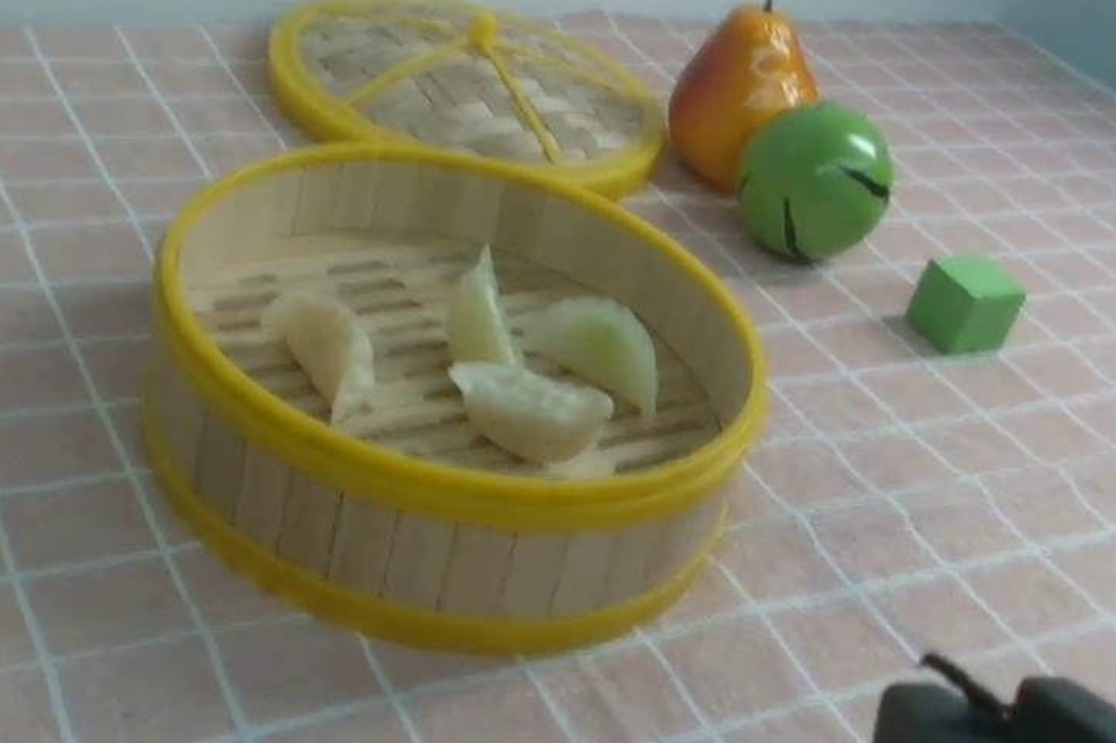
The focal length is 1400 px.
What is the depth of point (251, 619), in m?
0.451
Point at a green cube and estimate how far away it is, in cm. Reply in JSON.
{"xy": [969, 297], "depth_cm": 66.3}
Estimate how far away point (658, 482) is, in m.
0.431
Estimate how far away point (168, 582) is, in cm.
45.5
